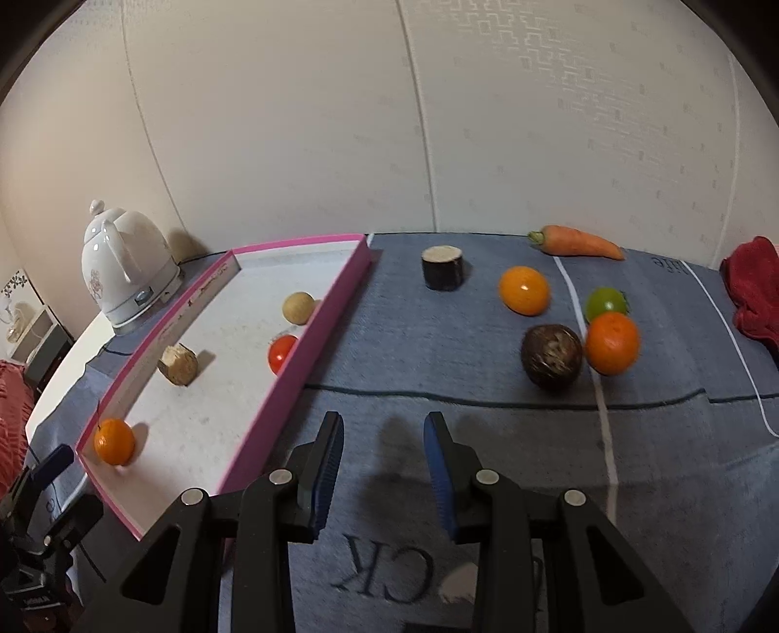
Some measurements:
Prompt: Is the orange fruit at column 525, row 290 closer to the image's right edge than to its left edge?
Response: Yes

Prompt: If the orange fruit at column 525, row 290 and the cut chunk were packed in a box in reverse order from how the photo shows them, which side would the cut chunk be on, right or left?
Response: Right

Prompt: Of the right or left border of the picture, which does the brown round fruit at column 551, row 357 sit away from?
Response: Left

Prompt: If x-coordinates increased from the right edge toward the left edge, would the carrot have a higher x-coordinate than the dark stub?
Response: No

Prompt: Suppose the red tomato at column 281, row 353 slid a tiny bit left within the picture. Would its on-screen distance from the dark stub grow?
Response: Yes

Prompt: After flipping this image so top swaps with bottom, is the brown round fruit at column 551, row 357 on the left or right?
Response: Right

